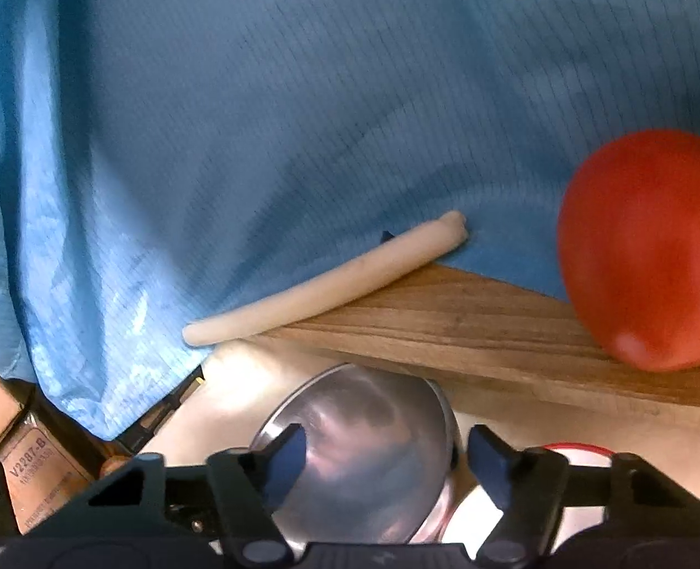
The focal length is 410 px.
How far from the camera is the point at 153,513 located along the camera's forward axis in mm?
57

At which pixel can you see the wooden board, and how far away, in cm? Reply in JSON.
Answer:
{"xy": [491, 330], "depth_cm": 16.2}

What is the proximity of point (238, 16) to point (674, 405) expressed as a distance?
0.826 ft

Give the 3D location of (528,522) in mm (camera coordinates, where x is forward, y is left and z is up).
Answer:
(55, -30, -40)

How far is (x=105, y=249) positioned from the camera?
282 millimetres

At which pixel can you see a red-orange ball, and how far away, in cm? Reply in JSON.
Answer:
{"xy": [662, 249], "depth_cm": 8.0}

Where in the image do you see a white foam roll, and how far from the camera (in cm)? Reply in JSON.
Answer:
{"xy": [325, 287], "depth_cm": 23.2}

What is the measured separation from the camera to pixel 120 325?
0.318 m

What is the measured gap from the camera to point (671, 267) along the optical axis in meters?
0.079

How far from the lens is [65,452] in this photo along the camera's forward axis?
11.96 inches

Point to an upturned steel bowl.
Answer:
(364,447)

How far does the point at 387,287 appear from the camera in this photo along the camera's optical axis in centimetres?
22.8

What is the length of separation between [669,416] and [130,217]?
34.3 cm

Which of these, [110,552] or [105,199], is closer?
[110,552]

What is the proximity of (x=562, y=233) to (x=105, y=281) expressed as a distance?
323 mm

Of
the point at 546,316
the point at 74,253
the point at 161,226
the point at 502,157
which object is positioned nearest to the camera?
the point at 546,316

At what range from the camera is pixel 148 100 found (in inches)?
8.80

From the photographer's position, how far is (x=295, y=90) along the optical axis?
0.650ft

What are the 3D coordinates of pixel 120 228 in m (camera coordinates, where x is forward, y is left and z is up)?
(0.283, 0.181, 0.048)

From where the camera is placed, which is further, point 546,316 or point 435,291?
point 435,291

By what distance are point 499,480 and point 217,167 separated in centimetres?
23.8
